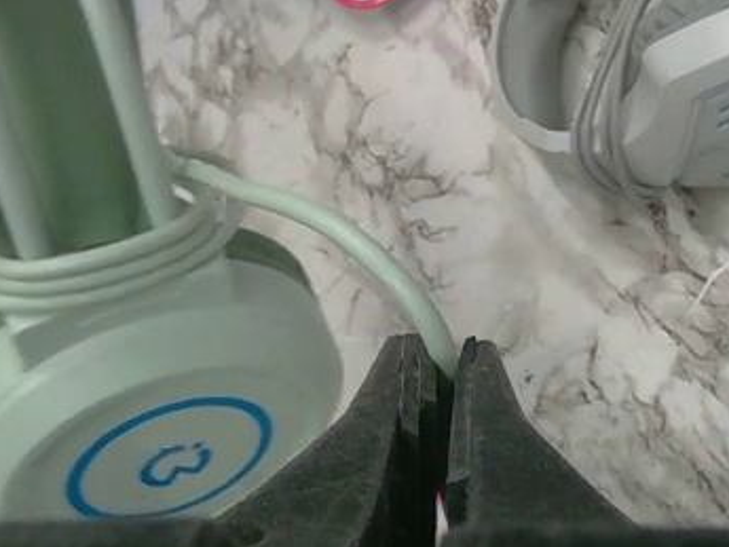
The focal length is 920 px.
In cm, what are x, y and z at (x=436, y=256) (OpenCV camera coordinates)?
(3.9, -0.9, 48.7)

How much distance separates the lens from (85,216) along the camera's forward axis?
0.685ft

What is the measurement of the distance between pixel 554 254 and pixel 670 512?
0.136 m

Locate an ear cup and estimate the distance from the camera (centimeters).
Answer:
[144,415], 21.3 centimeters

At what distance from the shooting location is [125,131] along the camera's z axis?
0.198 meters

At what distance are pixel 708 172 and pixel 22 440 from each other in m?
0.275

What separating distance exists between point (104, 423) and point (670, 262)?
0.912 ft

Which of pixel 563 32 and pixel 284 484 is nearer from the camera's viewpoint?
pixel 284 484

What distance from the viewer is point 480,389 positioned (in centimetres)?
11.6

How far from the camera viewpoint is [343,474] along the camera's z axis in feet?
0.299

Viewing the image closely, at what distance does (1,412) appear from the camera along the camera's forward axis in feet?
0.681

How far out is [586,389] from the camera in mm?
409

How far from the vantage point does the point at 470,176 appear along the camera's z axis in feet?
1.619

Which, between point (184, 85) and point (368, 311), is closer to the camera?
point (368, 311)

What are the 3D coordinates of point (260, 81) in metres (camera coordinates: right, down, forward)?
(-0.068, -0.131, 0.631)

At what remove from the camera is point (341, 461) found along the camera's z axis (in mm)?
94

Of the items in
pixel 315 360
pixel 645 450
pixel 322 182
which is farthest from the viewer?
pixel 322 182

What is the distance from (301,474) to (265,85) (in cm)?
55.9
